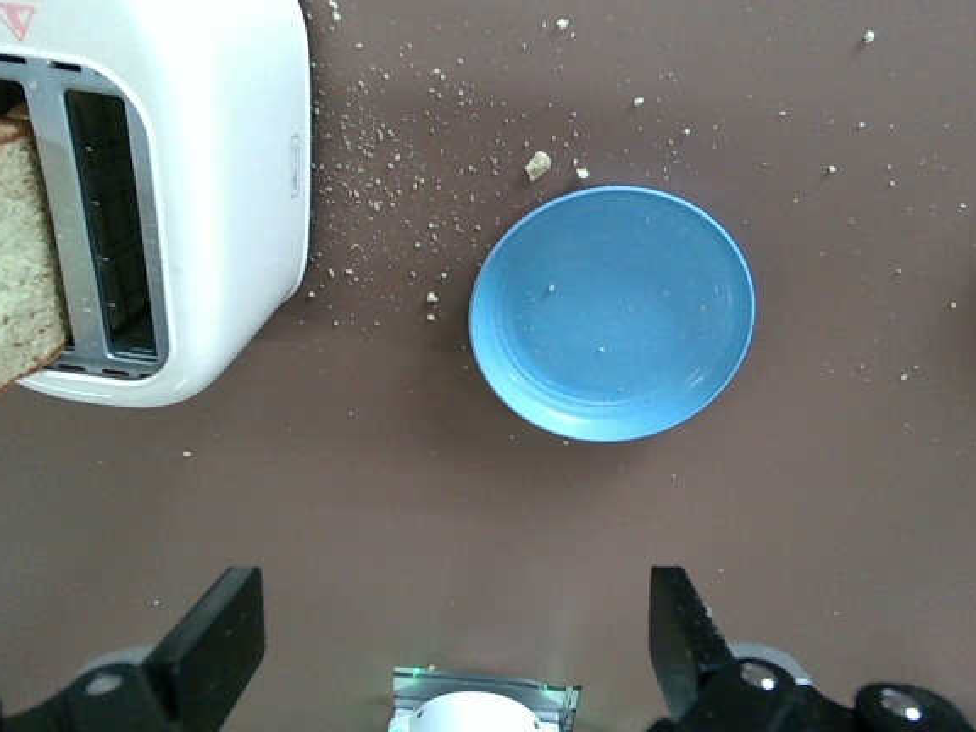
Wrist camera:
end effector line-up move for the bread slice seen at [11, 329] = left 0.21 meters, then up 0.05 meters
the blue plate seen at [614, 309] alignment move from the tool axis = right 0.09 meters, then up 0.05 meters
the toaster offset from the fingertips along pointing direction = 0.11 meters
fingertips to the bread slice along approach axis = 0.13 meters
fingertip-to-toaster lateral offset = left 0.13 meters
